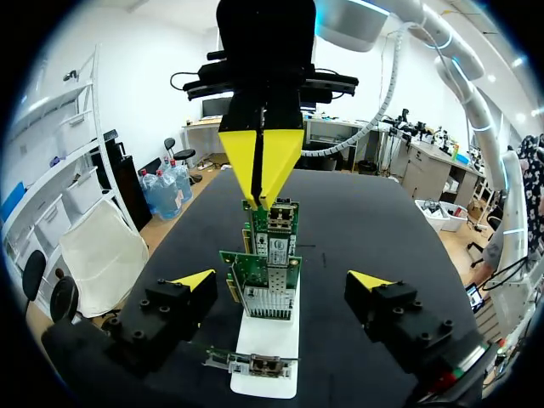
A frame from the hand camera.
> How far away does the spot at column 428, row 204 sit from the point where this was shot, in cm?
146.3
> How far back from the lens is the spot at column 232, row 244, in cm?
34.4
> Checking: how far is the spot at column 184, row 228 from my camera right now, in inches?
14.8
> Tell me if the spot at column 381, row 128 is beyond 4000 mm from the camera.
no
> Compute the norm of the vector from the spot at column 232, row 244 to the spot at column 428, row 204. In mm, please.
2059
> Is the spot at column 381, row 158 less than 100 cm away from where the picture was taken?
no
